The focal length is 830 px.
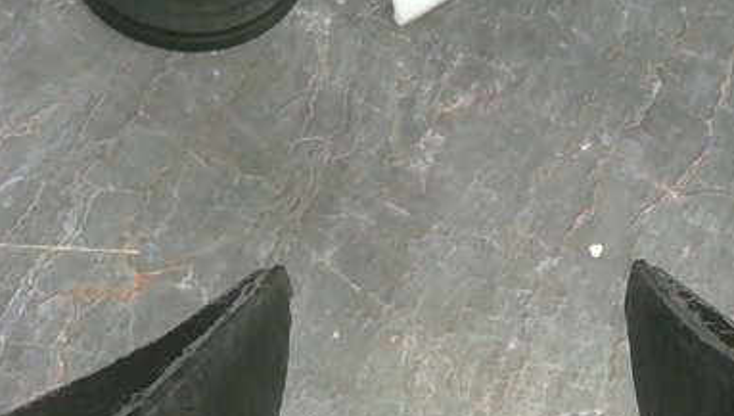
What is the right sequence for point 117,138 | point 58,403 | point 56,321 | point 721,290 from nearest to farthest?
point 58,403
point 56,321
point 117,138
point 721,290

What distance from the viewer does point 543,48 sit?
431 millimetres

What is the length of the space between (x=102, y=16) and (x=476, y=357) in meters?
0.233

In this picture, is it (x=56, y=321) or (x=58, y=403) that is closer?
(x=58, y=403)

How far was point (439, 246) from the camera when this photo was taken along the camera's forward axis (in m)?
0.395

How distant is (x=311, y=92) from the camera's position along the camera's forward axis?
40.4cm

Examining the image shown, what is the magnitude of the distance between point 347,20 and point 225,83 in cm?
7.0

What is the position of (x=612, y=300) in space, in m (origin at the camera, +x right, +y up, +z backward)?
(0.123, -0.046, -0.402)

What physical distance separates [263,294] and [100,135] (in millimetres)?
272

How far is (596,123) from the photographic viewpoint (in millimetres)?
425

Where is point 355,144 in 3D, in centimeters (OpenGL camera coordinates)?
(-0.4, 3.1, -40.1)

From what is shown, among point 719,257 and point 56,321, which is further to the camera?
point 719,257

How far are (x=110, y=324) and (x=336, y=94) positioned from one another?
0.145 meters

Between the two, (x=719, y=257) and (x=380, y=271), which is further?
(x=719, y=257)

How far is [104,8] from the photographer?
38.9 centimetres

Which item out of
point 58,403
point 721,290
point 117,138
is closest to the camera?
point 58,403

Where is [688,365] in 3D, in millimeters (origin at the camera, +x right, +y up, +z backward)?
(42, -21, -104)

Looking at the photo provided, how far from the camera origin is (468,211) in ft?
1.317

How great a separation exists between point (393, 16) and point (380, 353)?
170mm

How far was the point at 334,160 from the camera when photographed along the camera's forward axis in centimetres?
39.7

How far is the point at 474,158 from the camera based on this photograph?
40.9cm

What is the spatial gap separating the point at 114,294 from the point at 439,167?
158mm

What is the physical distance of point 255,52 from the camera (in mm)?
405
